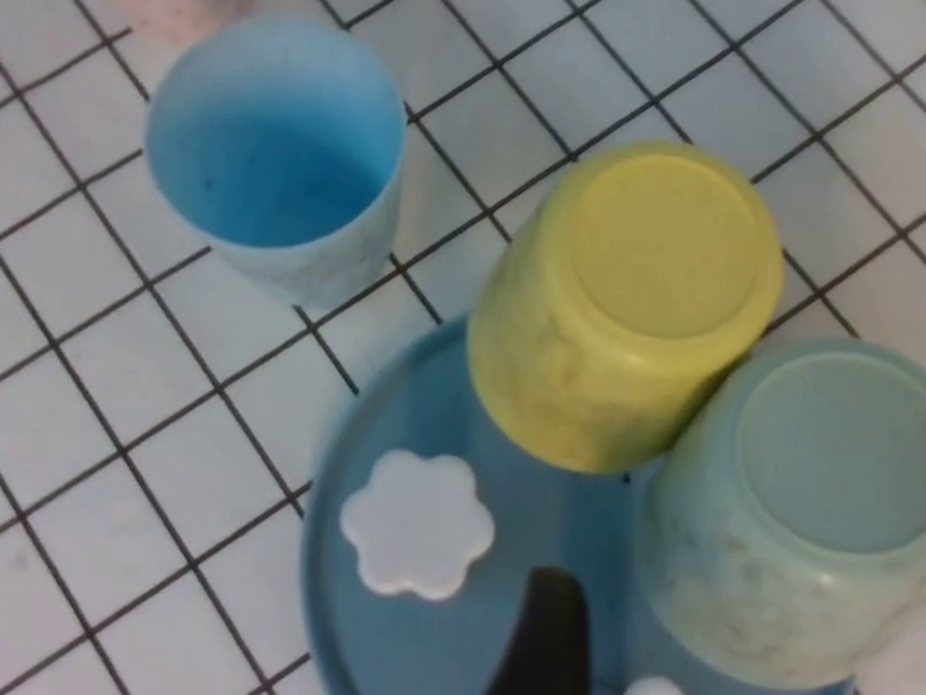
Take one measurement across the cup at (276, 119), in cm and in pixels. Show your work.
True size ≈ 8.3 cm
Edge pixels: (260, 286), (287, 19)
Size in the image = √((287 − 260)² + (286 − 19)²) = 268 px
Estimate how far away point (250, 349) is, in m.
0.378
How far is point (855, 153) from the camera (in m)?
0.400
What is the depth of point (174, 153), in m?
0.321
